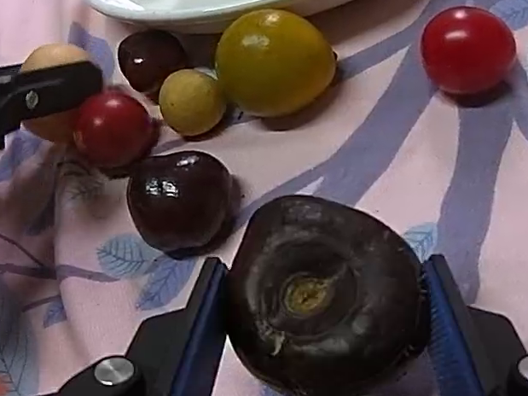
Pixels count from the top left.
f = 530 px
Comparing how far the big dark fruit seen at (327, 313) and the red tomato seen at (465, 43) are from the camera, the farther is the red tomato.
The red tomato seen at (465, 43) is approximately 1.3 inches in width.
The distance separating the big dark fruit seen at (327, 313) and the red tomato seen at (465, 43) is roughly 3.9 inches.
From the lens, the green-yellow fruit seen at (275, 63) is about 6.9 inches away.
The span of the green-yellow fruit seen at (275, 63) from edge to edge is 1.6 inches.
